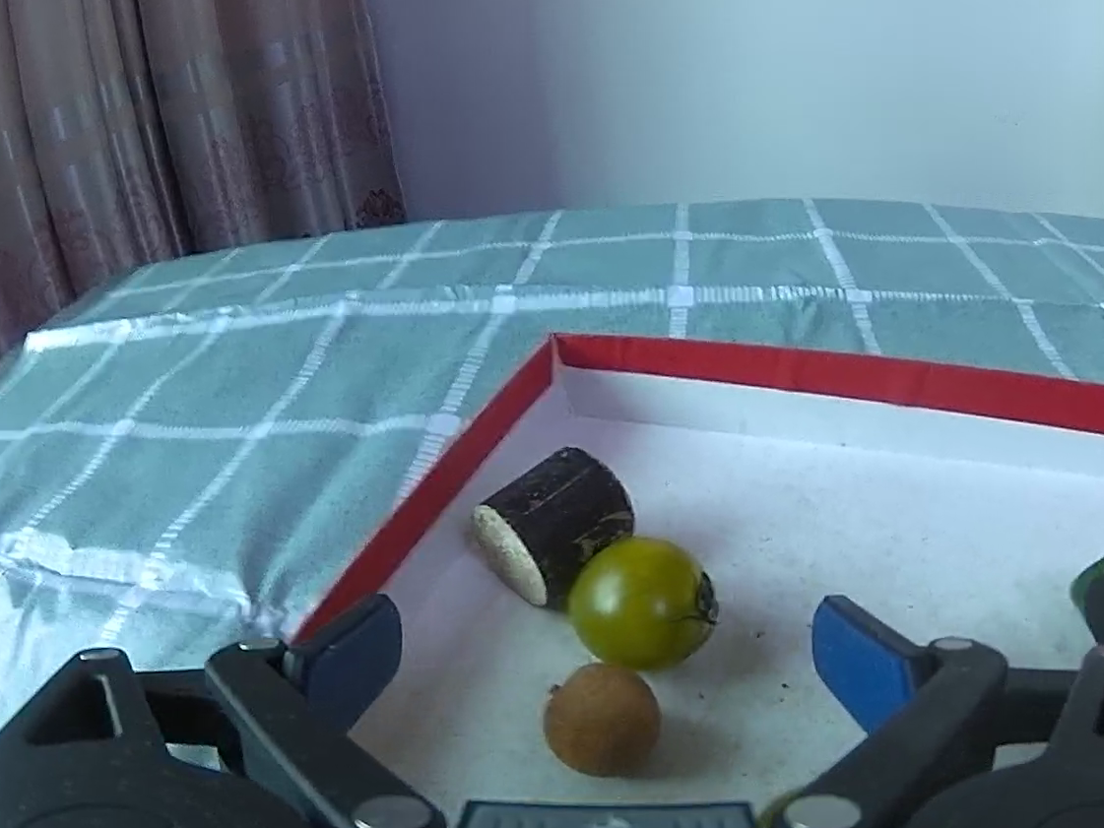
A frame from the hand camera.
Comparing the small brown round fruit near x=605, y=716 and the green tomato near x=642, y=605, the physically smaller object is the small brown round fruit.
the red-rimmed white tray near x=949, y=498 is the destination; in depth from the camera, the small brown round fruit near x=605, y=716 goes farther
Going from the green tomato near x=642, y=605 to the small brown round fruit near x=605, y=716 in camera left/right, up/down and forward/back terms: 1 centimetre left, 2 centimetres down and 2 centimetres back.
